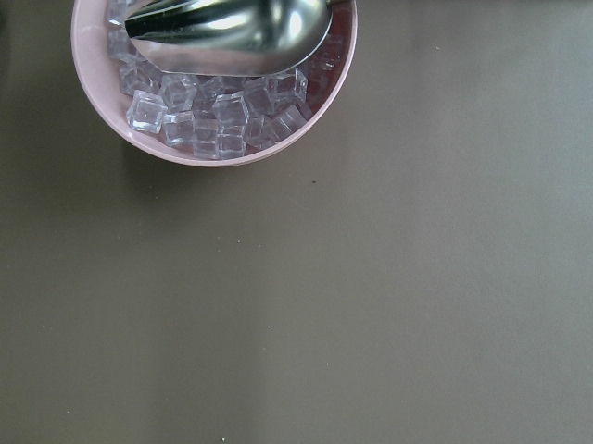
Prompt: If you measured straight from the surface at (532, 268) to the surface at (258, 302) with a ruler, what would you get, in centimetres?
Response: Approximately 23 cm.

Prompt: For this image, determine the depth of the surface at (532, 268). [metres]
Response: It's roughly 0.36 m from the lens.

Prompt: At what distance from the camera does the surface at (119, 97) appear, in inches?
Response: Approximately 13 in.

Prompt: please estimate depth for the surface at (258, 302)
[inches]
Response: That's 15 in.

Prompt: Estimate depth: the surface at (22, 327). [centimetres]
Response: I'd say 38 cm.

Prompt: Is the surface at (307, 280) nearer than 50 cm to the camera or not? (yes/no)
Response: Yes.

